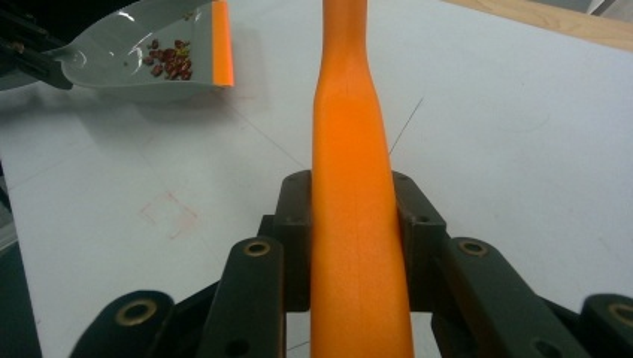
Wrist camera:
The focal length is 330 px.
how far is it the handle at pixel (351,149) to the dustpan at pixel (135,63)
Answer: 35.0 cm or so.
how far away is pixel (224,234) from pixel (88,294)
Answer: Estimated: 9.3 cm.
Could you estimate how far the dustpan at pixel (135,63) is from the camera?
Answer: Roughly 35.1 cm.
